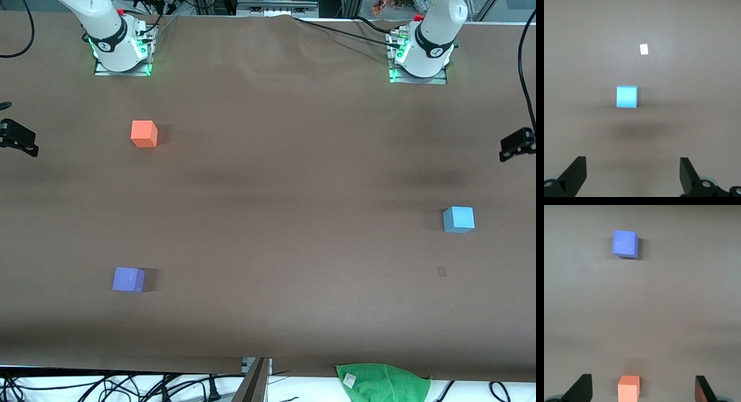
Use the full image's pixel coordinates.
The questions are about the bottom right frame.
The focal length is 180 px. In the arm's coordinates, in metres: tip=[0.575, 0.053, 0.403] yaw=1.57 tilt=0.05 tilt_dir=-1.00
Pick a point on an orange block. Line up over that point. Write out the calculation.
Orange block: at (629, 389)
Where the gripper would land: (657, 315)
Error right in the image: about -0.089 m
Error up in the image: about -0.222 m
Image right, in the arm's axes = (cos(yaw), sin(yaw)) = (cos(1.57), sin(1.57)) = (0.001, 1.000)
Image up, in the arm's axes = (-sin(yaw), cos(yaw)) = (-1.000, 0.001)
Move = error right * image right + error up * image up = -0.089 * (0.001, 1.000) + (-0.222) * (-1.000, 0.001) = (0.222, -0.089) m
New position = tip + move = (0.575, 0.053) + (0.222, -0.089) = (0.797, -0.036) m
Distance to move = sqrt(0.222^2 + (-0.089)^2) = 0.239 m
Lined up already (within 0.02 m)? 0.239 >= 0.02, so no
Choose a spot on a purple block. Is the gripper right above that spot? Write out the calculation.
Purple block: at (625, 243)
Where the gripper would land: (657, 315)
Error right in the image: about -0.082 m
Error up in the image: about 0.206 m
Image right, in the arm's axes = (cos(yaw), sin(yaw)) = (cos(1.57), sin(1.57)) = (0.001, 1.000)
Image up, in the arm's axes = (-sin(yaw), cos(yaw)) = (-1.000, 0.001)
Move = error right * image right + error up * image up = -0.082 * (0.001, 1.000) + 0.206 * (-1.000, 0.001) = (-0.206, -0.082) m
New position = tip + move = (0.575, 0.053) + (-0.206, -0.082) = (0.369, -0.029) m
Distance to move = sqrt((-0.206)^2 + (-0.082)^2) = 0.222 m
Lined up (within 0.02 m)? 0.222 >= 0.02, so no
